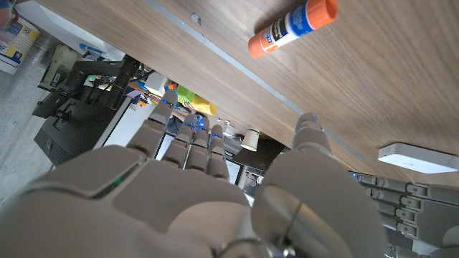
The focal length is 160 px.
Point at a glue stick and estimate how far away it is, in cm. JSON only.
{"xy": [316, 13], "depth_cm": 15.0}
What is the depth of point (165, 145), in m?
1.879
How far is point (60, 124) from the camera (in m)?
0.759
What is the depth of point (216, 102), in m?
0.543
